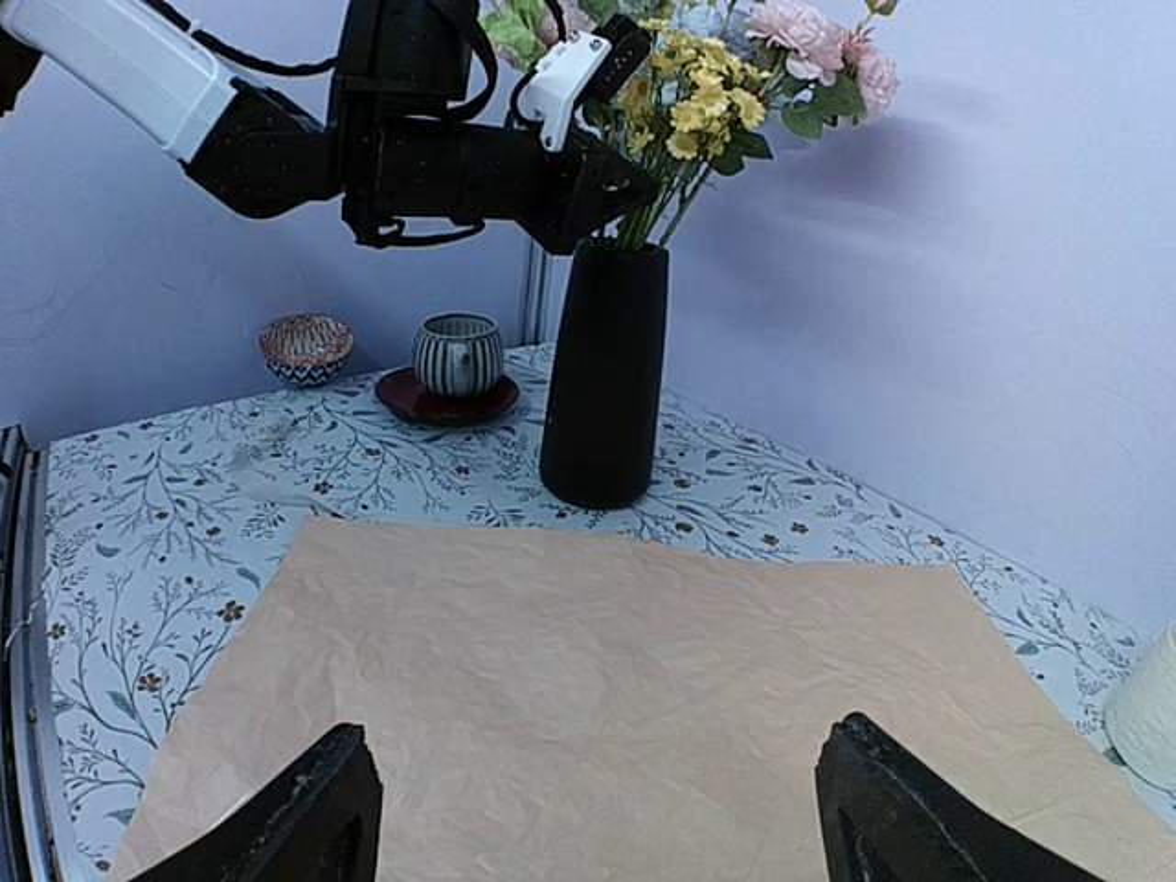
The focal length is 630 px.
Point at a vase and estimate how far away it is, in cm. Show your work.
Position in the image: (610, 348)
Edges: (592, 508), (618, 250)
Apparent size = sqrt((618 - 592)^2 + (508 - 250)^2) = 259 px
True size ≈ 21.0 cm
Depth = focal length * true size / apparent size = 630 * 21.0 / 259 = 51.1 cm
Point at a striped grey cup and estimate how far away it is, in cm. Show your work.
Position in the image: (460, 348)
Edges: (414, 356), (502, 356)
Apparent size = 502 - 414 = 88 px
True size ≈ 9.5 cm
Depth = focal length * true size / apparent size = 630 * 9.5 / 88 = 68.0 cm
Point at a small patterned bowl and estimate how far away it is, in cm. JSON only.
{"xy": [304, 348], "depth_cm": 72.3}
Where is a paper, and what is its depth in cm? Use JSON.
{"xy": [581, 706], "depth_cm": 32.7}
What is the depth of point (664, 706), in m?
0.332
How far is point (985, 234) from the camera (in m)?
0.468
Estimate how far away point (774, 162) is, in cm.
60.9
